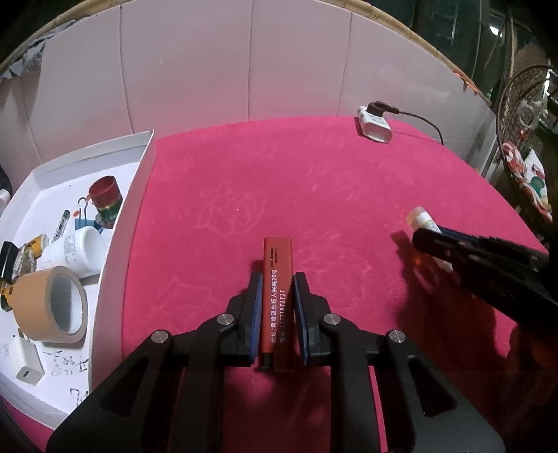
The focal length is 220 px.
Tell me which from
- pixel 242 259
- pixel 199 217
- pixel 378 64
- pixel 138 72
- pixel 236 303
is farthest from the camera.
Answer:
pixel 378 64

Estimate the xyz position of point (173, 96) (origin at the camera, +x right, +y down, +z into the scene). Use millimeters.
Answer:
(-153, -196, 249)

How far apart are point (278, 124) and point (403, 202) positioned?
0.755ft

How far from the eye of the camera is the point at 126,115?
232 millimetres

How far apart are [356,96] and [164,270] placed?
46.4cm

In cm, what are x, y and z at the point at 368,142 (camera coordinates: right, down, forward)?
(15.3, -14.1, 31.1)

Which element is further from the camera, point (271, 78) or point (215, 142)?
point (271, 78)

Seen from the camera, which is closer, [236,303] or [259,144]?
[236,303]

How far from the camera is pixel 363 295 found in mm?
135

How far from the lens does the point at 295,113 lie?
355mm

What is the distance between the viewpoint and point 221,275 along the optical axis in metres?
0.139

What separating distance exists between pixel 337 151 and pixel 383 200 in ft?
0.348

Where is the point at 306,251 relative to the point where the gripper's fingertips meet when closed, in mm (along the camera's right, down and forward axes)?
(23, -17, 28)

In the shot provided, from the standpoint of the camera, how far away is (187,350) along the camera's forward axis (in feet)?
0.215

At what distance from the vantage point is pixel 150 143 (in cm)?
19.5

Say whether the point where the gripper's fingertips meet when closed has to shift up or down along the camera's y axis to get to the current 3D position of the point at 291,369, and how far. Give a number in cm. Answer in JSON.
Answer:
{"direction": "down", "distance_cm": 3.5}

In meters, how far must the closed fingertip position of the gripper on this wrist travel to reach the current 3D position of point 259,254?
0.030

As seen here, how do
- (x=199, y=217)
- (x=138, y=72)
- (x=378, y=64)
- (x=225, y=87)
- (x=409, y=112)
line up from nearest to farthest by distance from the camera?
(x=199, y=217) < (x=138, y=72) < (x=225, y=87) < (x=378, y=64) < (x=409, y=112)

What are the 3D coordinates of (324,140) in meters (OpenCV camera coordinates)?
(0.072, -0.130, 0.295)

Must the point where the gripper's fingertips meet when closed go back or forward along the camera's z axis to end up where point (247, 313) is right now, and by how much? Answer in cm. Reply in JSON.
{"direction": "back", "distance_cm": 4.7}

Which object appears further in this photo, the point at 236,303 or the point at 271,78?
the point at 271,78

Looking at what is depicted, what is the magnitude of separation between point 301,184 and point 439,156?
34.0 cm

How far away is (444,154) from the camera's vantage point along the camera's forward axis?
0.336 m

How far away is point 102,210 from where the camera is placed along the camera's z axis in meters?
0.139

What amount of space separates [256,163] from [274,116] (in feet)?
0.548

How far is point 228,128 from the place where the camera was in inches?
12.05

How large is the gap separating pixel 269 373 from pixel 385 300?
0.093 metres
